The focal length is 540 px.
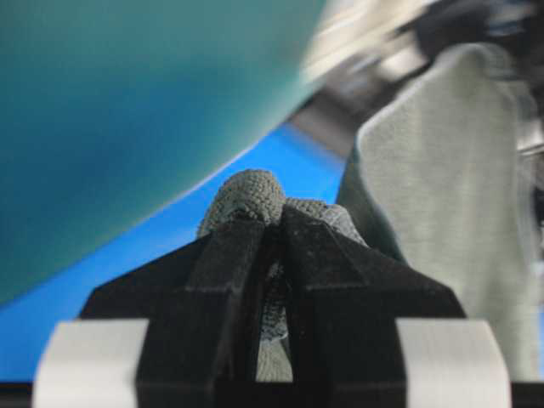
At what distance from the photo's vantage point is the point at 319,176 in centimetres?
75.4

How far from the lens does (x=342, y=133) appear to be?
80.0cm

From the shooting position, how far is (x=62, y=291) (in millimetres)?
485

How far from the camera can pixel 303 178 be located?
735 millimetres

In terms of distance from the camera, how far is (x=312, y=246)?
0.344ft

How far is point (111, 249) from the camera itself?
0.55 metres

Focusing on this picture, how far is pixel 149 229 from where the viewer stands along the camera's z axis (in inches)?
23.10

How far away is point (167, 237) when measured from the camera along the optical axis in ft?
1.93
